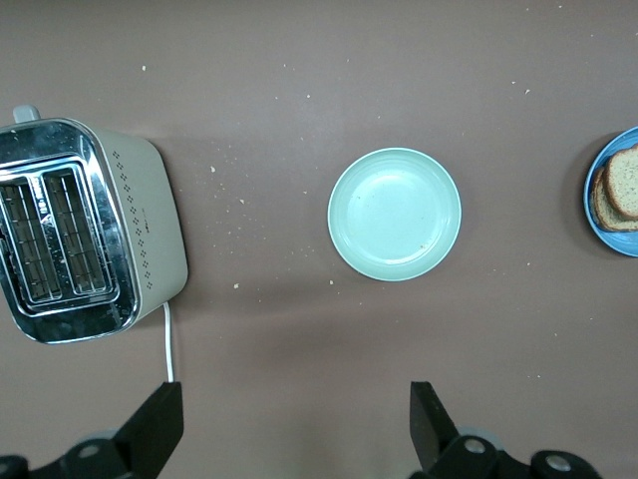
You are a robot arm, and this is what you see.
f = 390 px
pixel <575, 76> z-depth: 562 millimeters
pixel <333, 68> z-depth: 565 millimeters
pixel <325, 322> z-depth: 621 millimeters
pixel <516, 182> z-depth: 585 millimeters
